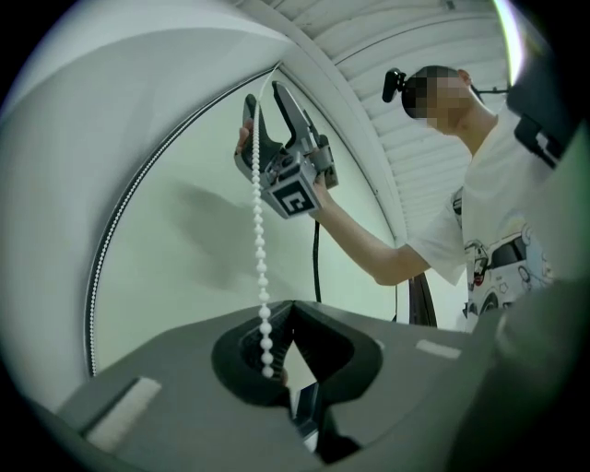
<question>Report the depth value at the spot at pixel x=393, y=241.</question>
<answer>229.3 cm.</answer>
<question>Depth estimate for the spot at pixel x=191, y=195, please.</question>
<answer>20.4 cm.</answer>
<question>If I'm looking through this camera, how far away is the spot at pixel x=185, y=206?</question>
<answer>19.6 cm.</answer>
<question>The spot at pixel x=314, y=106 is how far from the camera?</question>
<answer>78.6 cm.</answer>
<question>Is the spot at pixel x=340, y=117 nearer to the point the photo was taken from than the spot at pixel x=249, y=165?</question>
<answer>No.</answer>
<question>At what distance from the camera does the spot at pixel x=365, y=185 appear?</question>
<answer>127.8 cm.</answer>
